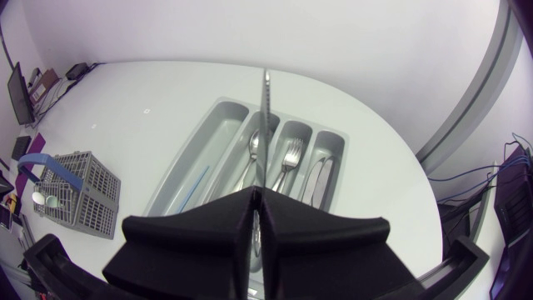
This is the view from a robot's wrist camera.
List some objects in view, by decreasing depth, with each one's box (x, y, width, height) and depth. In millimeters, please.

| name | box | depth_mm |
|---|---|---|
| silver spoon | [232, 129, 27, 63] | 372 |
| gray cutlery tray | [143, 98, 205, 119] | 370 |
| silver fork | [272, 138, 31, 54] | 359 |

